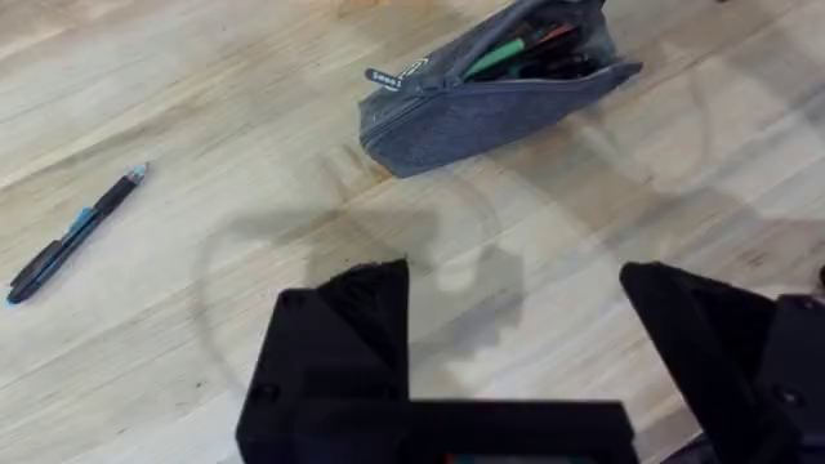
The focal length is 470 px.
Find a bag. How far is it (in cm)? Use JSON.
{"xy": [496, 96], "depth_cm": 34.3}
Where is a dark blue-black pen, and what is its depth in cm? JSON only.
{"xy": [71, 239], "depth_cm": 36.9}
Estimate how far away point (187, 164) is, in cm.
39.0
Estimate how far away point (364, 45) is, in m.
0.42
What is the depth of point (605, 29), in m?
0.41
